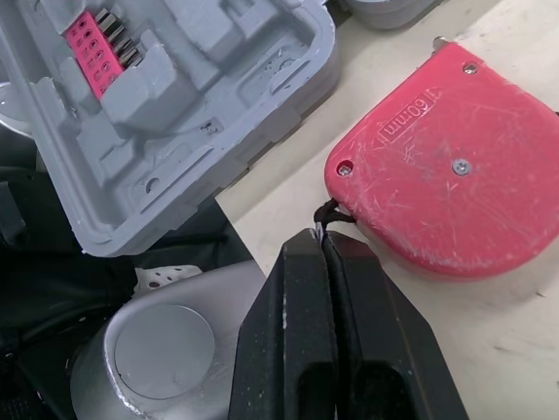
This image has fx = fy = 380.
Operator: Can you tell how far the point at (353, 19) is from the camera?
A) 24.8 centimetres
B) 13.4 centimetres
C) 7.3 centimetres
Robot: B) 13.4 centimetres
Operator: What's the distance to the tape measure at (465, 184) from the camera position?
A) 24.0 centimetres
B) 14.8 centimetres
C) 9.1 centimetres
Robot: C) 9.1 centimetres
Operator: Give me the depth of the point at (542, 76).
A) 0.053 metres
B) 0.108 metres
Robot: B) 0.108 metres
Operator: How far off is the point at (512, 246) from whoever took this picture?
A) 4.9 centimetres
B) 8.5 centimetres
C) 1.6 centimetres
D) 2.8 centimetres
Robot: B) 8.5 centimetres
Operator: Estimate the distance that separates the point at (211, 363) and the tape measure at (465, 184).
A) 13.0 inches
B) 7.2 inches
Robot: B) 7.2 inches
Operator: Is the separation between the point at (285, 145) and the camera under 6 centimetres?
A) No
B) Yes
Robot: A) No
